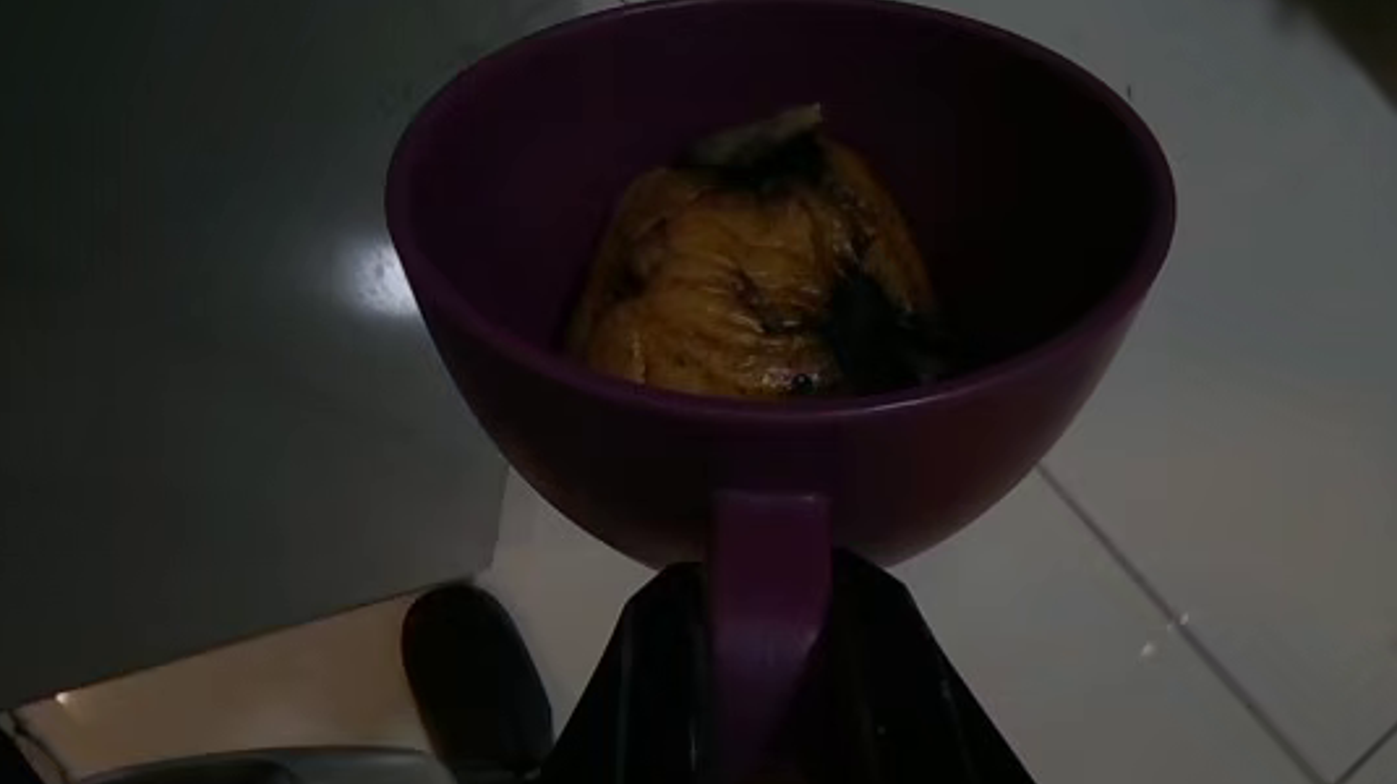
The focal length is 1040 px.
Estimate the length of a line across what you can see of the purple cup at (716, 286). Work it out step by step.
Real span ≈ 8.8 cm
Endpoints: (449, 86), (999, 498)
Apparent span = √((999 - 449)² + (498 - 86)²) = 687 px
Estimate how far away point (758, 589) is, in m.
0.094
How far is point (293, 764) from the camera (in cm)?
31.4
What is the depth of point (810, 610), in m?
0.093
